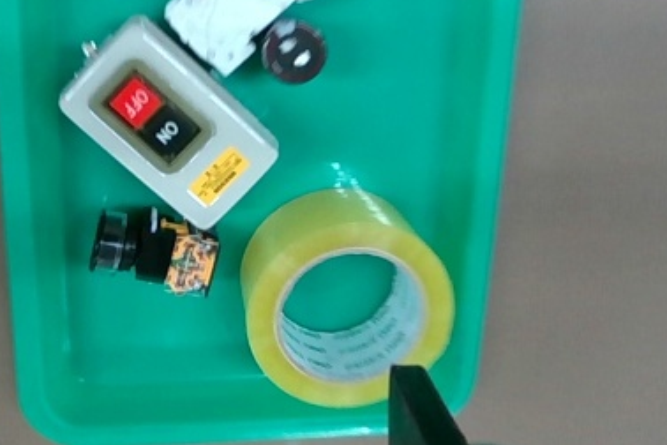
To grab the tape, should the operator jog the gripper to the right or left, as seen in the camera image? Right
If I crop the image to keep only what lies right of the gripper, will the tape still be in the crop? Yes
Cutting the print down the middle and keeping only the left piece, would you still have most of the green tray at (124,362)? Yes
